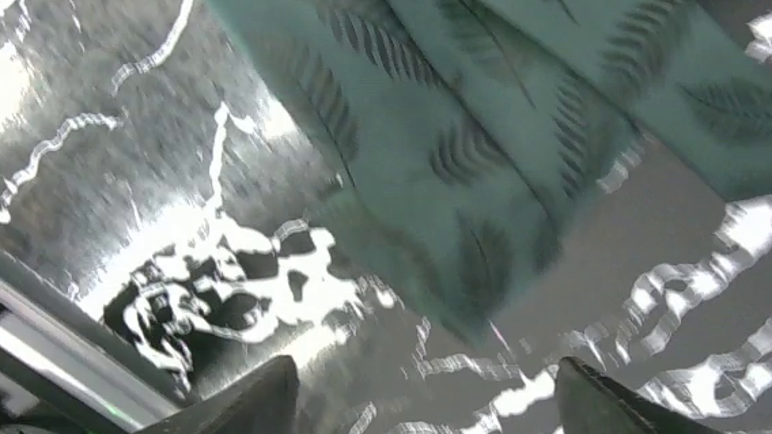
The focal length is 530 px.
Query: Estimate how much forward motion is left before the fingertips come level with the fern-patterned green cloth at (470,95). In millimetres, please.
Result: 66
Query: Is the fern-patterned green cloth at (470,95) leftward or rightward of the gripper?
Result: right
